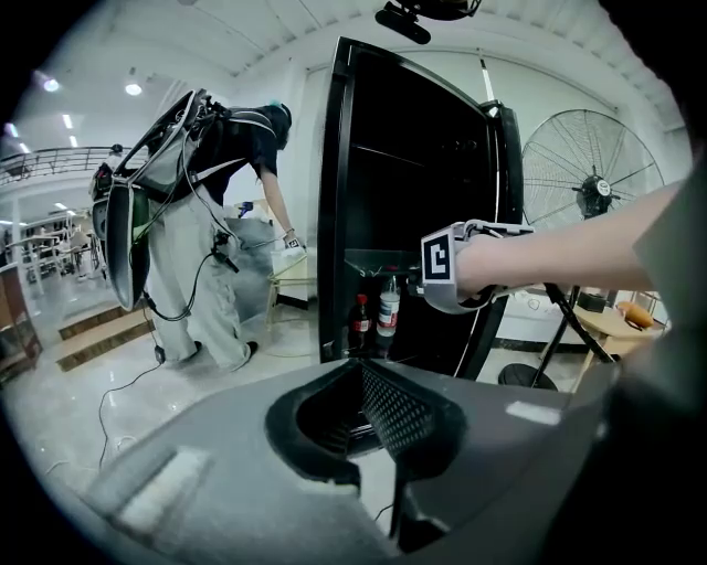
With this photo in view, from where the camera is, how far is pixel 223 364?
0.715 meters

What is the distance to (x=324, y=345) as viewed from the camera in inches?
9.63

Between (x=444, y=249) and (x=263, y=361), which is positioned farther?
(x=263, y=361)

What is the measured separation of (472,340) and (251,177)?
2032 mm

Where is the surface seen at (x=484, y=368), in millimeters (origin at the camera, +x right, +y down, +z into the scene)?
(800, 558, 824)

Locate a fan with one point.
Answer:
[598, 183]

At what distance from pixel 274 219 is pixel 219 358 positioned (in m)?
1.118

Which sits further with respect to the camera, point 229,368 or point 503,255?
point 229,368

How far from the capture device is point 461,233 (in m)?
0.164

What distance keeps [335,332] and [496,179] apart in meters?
0.445

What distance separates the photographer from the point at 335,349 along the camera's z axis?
247 mm

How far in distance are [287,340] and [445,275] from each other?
1.134m

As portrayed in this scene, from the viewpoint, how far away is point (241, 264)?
110.1 cm

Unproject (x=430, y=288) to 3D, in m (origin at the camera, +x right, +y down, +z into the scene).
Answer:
(0.074, 0.009, 0.160)

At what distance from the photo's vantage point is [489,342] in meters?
0.326

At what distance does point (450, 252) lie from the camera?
13.2cm

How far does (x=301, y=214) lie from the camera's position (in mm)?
1430

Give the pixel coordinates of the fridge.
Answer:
[421,199]

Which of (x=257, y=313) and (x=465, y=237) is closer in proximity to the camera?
(x=465, y=237)
